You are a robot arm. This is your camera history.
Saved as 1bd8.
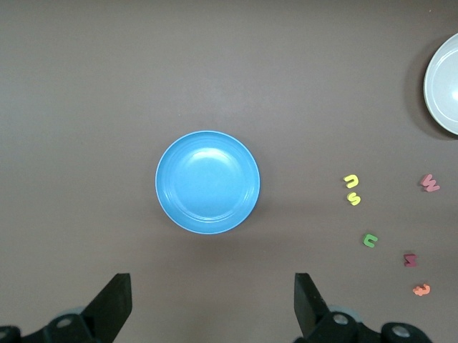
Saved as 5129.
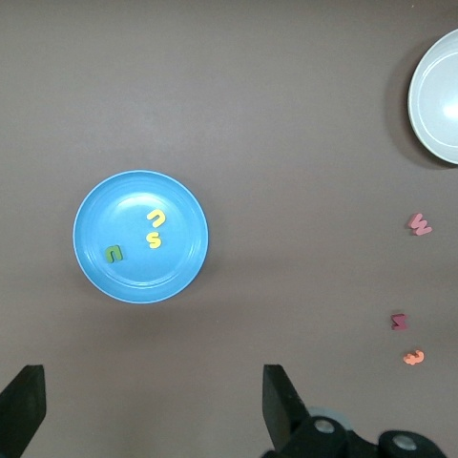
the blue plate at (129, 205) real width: 7.8 in
